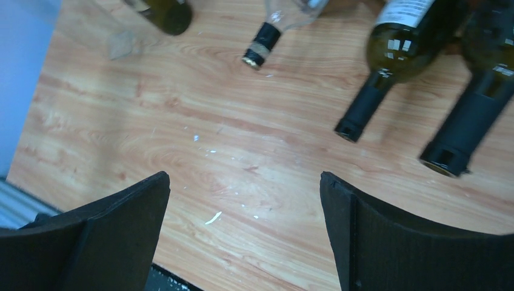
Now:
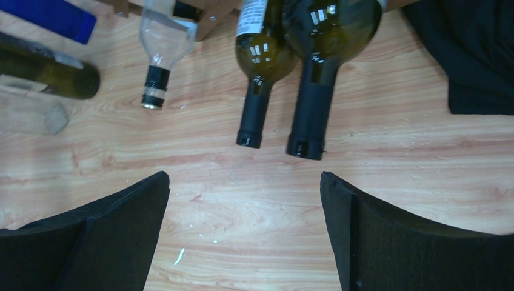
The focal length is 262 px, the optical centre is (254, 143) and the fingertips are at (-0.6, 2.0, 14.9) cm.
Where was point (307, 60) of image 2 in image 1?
[485, 70]
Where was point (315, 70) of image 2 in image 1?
[494, 82]
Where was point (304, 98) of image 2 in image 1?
[467, 108]
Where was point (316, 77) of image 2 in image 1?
[491, 90]
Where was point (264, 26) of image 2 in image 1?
[418, 23]
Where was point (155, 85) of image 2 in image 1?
[264, 43]
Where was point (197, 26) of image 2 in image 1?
[327, 0]
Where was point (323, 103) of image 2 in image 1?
[487, 121]
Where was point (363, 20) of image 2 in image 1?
out of view
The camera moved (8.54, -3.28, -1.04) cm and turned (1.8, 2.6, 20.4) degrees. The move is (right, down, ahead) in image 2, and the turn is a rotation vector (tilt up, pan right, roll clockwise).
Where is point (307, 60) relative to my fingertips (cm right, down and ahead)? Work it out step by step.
Same point in image 1: (485, 70)
Lens distortion: small
With the camera's turn undone = (485, 70) rotated by (-1.8, -2.6, -20.4) degrees = (426, 11)
Disparity in x = 426 − 307 = 119 px
Pixels from centre = 426 − 254 = 172 px
Depth = (focal length × move right − pixels from centre × move ahead) / disparity = (262 × 8.54 − 172 × (-1.04)) / 119 = (2237.48 − (-178.88)) / 119 = 2416.36 / 119 = 20.3 cm
Right of the camera = (x − centre x) × depth / focal length = (307 − 254) × 20.3 / 262 = 4.1 cm
Down from the camera = (y − centre y) × depth / focal length = (60 − 143) × 20.3 / 262 = -6.4 cm
From the fingertips = (right, down, depth) − fingertips = (4.1, -6.4, 20.3) − (-0.6, 2.0, 14.9) = (4.7, -8.4, 5.4) cm
Between the fingers? no
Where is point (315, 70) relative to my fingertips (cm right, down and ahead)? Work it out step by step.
Same point in image 1: (494, 82)
Lens distortion: small
With the camera's turn undone = (494, 82) rotated by (-1.8, -2.6, -20.4) degrees = (438, 19)
Disparity in x = 438 − 315 = 123 px
Pixels from centre = 438 − 254 = 184 px
Depth = (focal length × move right − pixels from centre × move ahead) / disparity = (262 × 8.54 − 184 × (-1.04)) / 123 = (2237.48 − (-191.36)) / 123 = 2428.84 / 123 = 19.7 cm
Right of the camera = (x − centre x) × depth / focal length = (315 − 254) × 19.7 / 262 = 4.6 cm
Down from the camera = (y − centre y) × depth / focal length = (70 − 143) × 19.7 / 262 = -5.5 cm
From the fingertips = (right, down, depth) − fingertips = (4.6, -5.5, 19.7) − (-0.6, 2.0, 14.9) = (5.2, -7.5, 4.8) cm
Between the fingers? no
